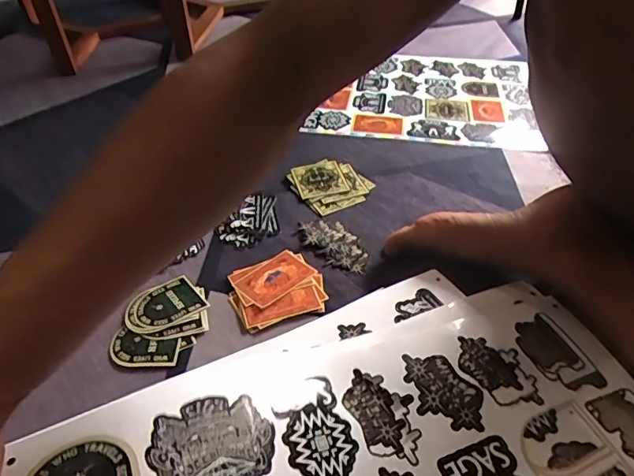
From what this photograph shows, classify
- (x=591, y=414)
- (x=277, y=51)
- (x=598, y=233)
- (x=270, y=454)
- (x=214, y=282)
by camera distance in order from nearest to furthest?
(x=277, y=51)
(x=270, y=454)
(x=591, y=414)
(x=598, y=233)
(x=214, y=282)

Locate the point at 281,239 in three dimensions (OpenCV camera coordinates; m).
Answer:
(-0.042, 0.001, 0.562)

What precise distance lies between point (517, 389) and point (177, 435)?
268 millimetres

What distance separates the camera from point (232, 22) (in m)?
1.063

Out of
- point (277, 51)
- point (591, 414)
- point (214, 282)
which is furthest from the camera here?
point (214, 282)

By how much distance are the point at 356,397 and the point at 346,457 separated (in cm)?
5.0

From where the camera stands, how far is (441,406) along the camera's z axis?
36.9cm

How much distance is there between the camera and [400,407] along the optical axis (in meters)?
0.368

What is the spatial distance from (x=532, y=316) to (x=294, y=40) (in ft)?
1.113

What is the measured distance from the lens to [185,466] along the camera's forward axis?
27.4cm

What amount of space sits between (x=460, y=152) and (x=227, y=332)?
1.429 ft

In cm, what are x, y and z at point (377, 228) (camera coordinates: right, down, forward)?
(7.4, -1.2, 57.2)

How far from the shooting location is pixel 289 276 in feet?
1.673

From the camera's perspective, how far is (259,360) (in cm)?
39.7

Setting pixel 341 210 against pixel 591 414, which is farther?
pixel 341 210

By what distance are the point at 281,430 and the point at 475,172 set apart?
464mm

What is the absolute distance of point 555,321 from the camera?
0.445 meters

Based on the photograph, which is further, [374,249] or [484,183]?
[484,183]

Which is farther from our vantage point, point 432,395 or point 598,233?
point 598,233

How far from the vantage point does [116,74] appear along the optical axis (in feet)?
2.842

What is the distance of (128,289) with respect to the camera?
25.5 cm

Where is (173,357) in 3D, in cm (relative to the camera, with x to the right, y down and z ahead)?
(-13.6, 11.3, 44.0)

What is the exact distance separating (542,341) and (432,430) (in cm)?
14.6
